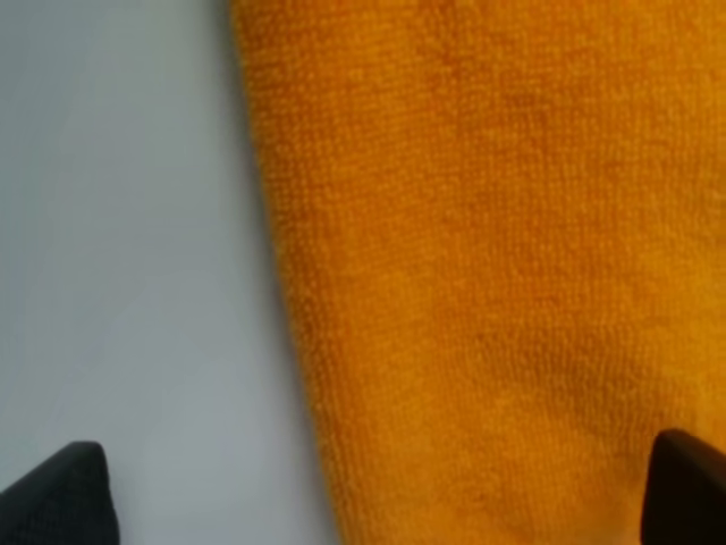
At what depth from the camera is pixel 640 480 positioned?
0.446 feet

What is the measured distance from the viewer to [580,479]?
5.31 inches

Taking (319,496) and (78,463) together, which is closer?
(78,463)

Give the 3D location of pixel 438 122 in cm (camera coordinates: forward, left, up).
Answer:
(11.0, -1.2, 2.4)

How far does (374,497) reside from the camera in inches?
5.05

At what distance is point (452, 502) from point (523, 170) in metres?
0.064

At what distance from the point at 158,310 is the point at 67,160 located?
0.099 ft

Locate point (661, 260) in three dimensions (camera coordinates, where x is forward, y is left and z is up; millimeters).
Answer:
(121, -52, 2)

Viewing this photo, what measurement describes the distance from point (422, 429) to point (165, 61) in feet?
0.251

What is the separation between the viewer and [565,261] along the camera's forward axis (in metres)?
0.121

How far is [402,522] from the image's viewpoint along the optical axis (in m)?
0.131

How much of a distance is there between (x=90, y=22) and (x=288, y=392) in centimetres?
7.2

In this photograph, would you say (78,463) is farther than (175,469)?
No

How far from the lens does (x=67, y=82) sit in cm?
11.1

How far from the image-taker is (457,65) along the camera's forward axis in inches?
4.23

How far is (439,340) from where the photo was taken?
4.86 inches

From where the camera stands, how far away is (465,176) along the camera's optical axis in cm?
11.4

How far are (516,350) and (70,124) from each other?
8.6 centimetres

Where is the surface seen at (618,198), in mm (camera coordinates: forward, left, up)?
(117, -43, 13)
